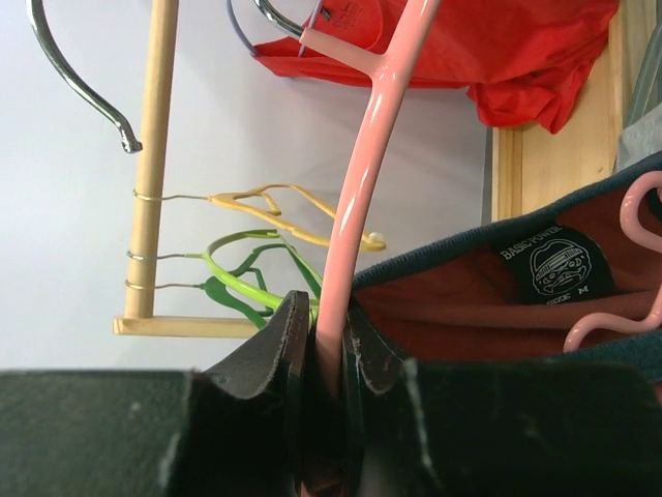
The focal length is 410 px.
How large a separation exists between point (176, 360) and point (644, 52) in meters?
0.774

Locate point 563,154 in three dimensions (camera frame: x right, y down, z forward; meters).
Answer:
(0.339, -0.140, 0.590)

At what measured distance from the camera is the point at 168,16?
0.456 m

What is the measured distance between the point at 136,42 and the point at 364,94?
39.2cm

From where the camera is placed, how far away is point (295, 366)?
0.269 ft

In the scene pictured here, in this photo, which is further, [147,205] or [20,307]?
[20,307]

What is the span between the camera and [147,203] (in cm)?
43.9

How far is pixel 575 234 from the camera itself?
185mm

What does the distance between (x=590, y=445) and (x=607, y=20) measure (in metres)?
0.612

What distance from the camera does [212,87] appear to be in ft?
2.236

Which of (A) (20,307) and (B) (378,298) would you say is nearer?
(B) (378,298)

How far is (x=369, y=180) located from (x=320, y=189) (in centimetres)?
62.9

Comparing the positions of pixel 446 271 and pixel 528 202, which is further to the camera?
pixel 528 202

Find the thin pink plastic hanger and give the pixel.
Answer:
(362,176)

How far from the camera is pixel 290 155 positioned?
0.710 m

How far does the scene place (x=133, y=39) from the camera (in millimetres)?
655

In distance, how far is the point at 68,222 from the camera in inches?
25.24

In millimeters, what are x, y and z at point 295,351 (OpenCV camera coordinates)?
(-8, 23, 91)
